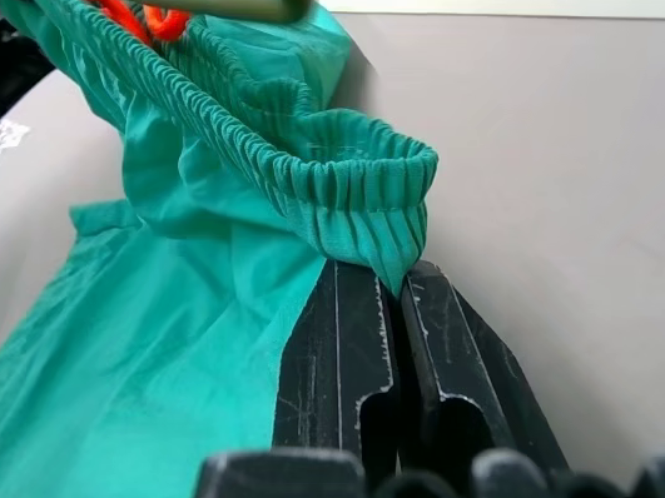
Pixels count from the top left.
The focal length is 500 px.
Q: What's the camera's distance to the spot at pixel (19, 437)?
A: Around 8.9 inches.
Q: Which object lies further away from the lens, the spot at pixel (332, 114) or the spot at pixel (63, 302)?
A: The spot at pixel (63, 302).
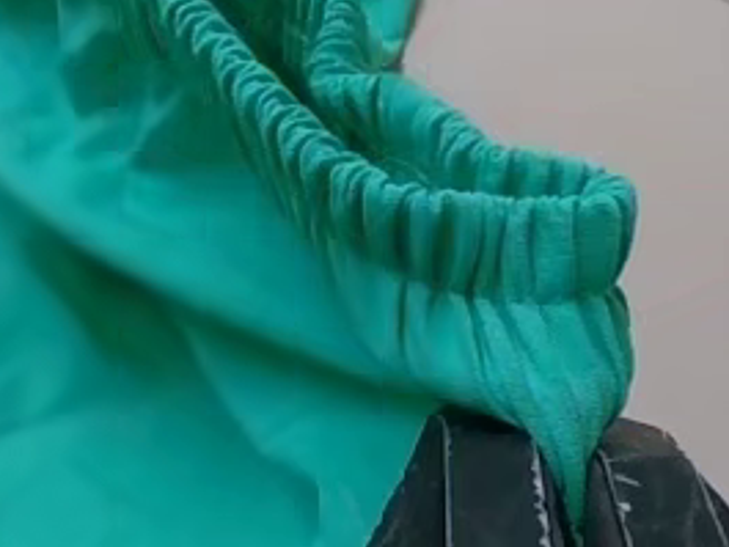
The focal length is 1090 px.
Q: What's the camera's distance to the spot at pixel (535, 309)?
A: Around 3.3 inches.
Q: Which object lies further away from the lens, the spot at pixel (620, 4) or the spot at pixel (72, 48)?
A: The spot at pixel (620, 4).
